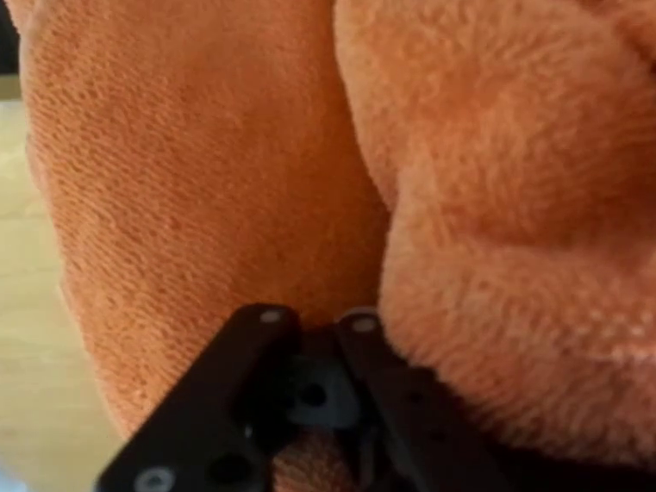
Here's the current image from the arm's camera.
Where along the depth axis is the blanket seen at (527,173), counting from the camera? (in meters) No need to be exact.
0.10 m

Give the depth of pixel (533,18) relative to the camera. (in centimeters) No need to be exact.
10 cm

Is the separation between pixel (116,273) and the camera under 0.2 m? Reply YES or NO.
YES

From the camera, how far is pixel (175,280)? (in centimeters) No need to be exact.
14 cm

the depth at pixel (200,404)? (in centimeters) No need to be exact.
10 cm

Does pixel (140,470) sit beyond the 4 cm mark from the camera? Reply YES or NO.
YES

